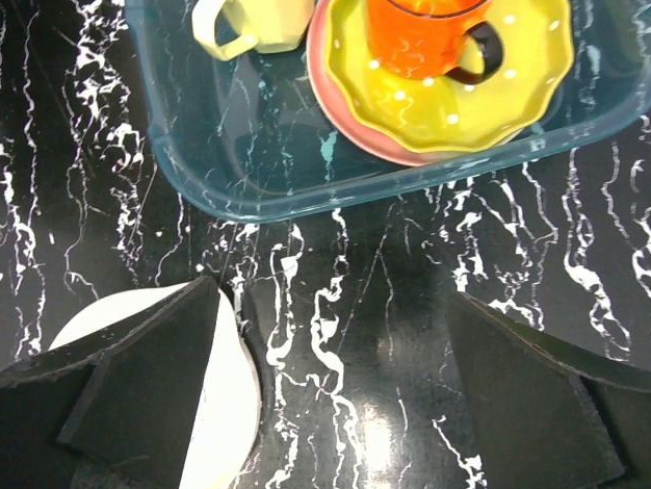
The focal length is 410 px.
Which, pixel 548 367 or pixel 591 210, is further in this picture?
pixel 591 210

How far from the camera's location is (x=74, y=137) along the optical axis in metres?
0.381

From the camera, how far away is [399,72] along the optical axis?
329 millimetres

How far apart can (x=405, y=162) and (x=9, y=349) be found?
386 millimetres

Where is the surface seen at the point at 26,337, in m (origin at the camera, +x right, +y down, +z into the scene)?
(-0.269, 0.084, 0.367)

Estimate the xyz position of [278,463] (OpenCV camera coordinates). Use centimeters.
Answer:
(-4.0, 18.4, 33.8)

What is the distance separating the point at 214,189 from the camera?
10.99 inches

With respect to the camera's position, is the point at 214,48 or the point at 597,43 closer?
the point at 214,48

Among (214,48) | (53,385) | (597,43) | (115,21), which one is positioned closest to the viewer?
(53,385)

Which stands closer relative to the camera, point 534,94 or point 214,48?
point 214,48

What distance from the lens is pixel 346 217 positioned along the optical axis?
0.352 m

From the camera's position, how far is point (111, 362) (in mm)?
84

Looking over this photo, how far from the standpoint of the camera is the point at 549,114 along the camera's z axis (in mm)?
341

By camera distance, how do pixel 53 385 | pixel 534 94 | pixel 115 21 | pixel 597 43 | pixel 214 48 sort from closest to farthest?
pixel 53 385 < pixel 214 48 < pixel 534 94 < pixel 597 43 < pixel 115 21

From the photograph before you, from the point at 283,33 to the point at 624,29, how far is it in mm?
266

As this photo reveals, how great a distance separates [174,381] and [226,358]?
0.764 ft

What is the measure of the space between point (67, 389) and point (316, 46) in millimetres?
342

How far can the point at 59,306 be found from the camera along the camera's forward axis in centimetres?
36.7

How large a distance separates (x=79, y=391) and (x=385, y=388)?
0.961 feet

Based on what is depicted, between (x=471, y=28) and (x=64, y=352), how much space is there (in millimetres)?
279

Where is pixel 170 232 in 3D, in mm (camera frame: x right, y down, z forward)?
(-138, -11, 364)

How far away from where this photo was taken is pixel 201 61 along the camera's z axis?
0.377 meters

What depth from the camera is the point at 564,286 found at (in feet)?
1.088
